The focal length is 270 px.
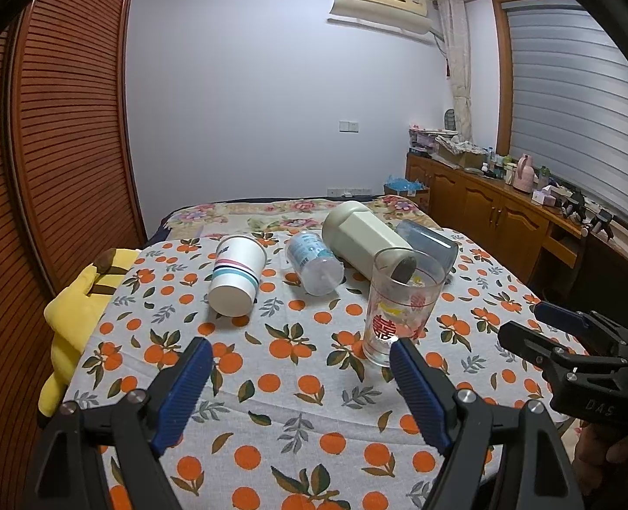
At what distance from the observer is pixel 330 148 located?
2.086 metres

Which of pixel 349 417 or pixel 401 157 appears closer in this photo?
pixel 349 417

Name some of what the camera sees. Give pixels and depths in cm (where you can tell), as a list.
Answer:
- clear plastic bottle (314, 261)
- striped paper cup (237, 280): 28.4 cm
- yellow plush toy (73, 310): 34.7 cm

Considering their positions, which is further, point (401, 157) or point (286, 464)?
point (401, 157)

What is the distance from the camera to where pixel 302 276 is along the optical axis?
0.326 metres

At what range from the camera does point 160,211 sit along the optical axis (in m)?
1.988

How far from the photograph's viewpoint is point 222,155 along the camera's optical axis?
6.262 feet

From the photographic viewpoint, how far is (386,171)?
2.295 m

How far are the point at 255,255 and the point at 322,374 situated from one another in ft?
0.536

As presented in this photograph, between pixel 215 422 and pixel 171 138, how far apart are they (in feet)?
6.991

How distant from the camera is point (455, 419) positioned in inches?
2.49

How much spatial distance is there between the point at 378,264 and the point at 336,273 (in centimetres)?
11.1

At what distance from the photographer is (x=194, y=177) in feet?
6.362

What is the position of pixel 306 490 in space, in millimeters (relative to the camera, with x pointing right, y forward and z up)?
(-3, 134, -163)

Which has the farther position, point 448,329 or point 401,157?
point 401,157

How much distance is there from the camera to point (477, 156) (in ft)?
5.196

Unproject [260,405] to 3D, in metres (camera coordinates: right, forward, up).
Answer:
(-0.044, 0.197, -0.126)

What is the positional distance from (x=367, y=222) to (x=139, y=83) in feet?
7.117
